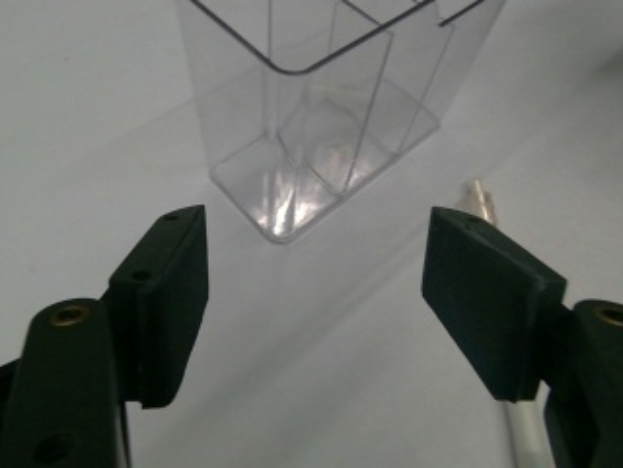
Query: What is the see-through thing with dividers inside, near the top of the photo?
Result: A clear plastic organizer
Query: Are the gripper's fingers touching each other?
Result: No, they're apart
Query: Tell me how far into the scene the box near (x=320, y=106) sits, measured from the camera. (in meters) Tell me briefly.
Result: 0.13 m from the camera.
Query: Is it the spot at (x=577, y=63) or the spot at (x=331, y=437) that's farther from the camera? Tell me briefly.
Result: The spot at (x=577, y=63) is deeper.
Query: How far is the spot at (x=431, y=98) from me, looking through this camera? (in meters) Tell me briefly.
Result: The depth is 0.20 m.
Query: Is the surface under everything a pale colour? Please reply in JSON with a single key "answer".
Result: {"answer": "yes"}
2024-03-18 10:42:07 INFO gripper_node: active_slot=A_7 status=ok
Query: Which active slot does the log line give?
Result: The active slot is A_7.
